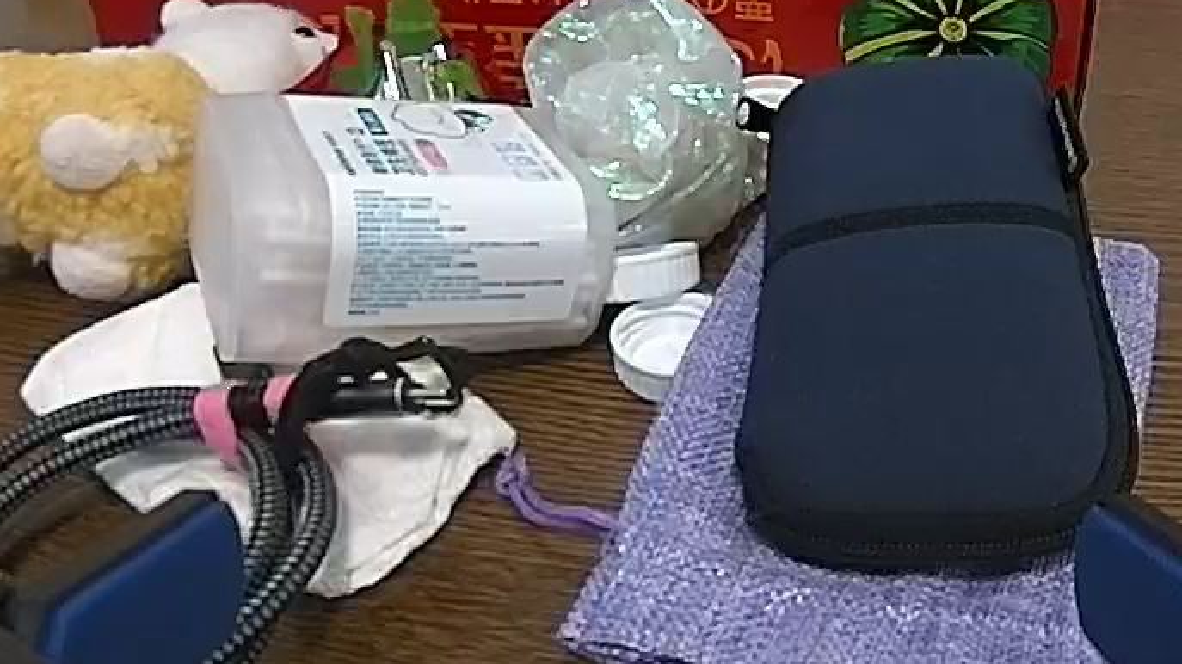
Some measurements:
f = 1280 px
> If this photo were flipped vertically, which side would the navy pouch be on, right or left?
Right
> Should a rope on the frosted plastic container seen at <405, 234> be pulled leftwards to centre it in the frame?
No
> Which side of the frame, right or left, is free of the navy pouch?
Left
